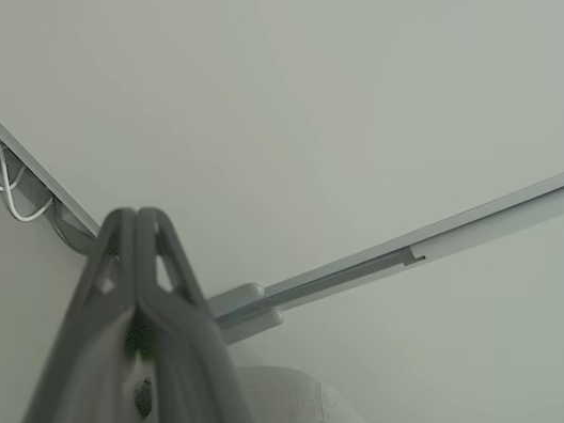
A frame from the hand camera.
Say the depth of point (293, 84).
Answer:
Estimated at 717 mm.
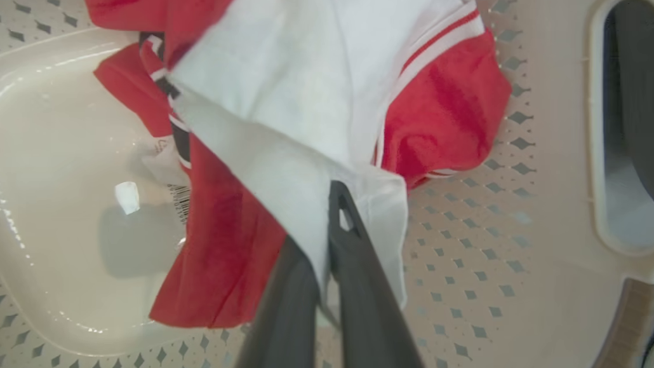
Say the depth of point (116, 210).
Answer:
Estimated at 190 mm.
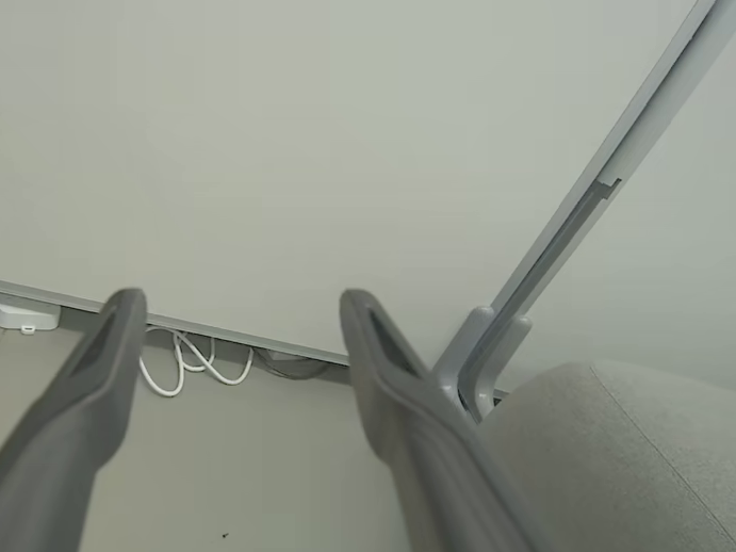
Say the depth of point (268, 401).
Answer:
Estimated at 837 mm.
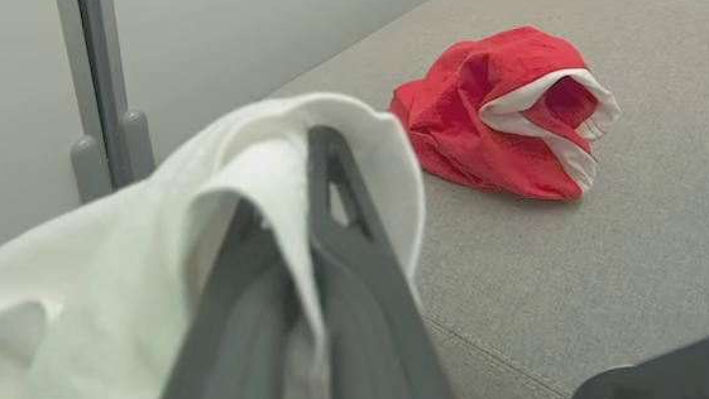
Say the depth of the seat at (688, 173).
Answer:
Estimated at 538 mm.
